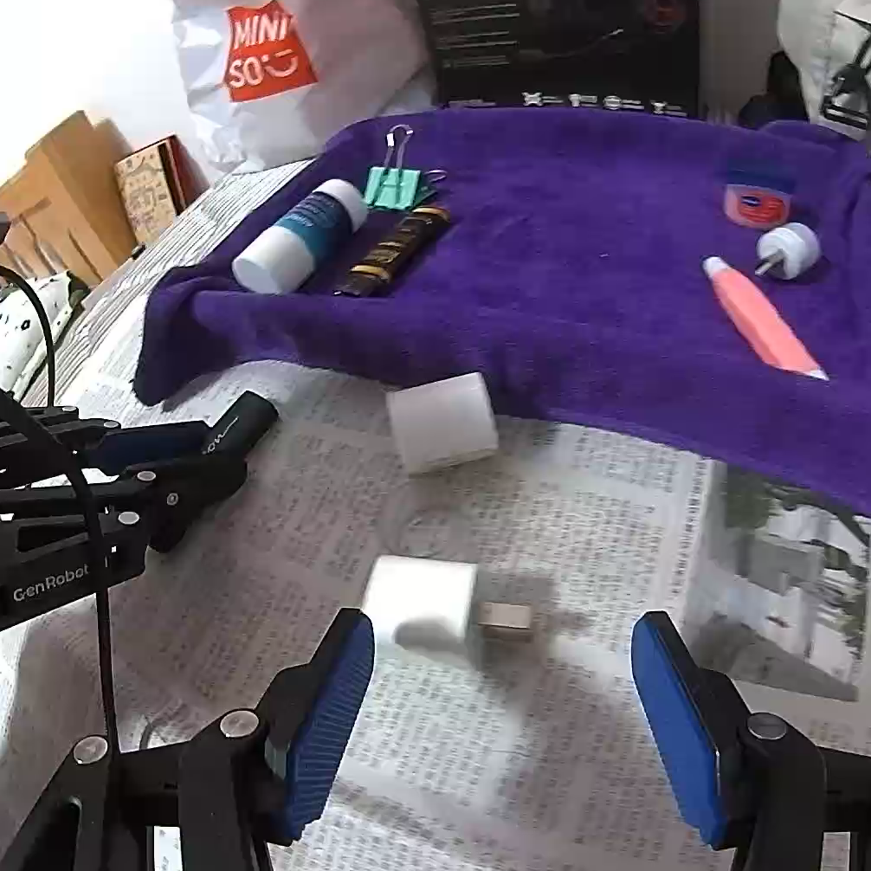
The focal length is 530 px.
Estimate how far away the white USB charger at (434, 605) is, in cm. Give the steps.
Actual size ≈ 4.3 cm
Edge pixels: (366, 583), (518, 633)
Size in pixels = √((518 − 366)² + (633 − 583)²) = 160 px
Distance from the camera = focal length × actual size ÷ size in pixels = 530 × 4.3 ÷ 160 = 14.2 cm
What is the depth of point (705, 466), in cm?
17.1
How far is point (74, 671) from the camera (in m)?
0.153
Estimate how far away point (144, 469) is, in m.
0.156
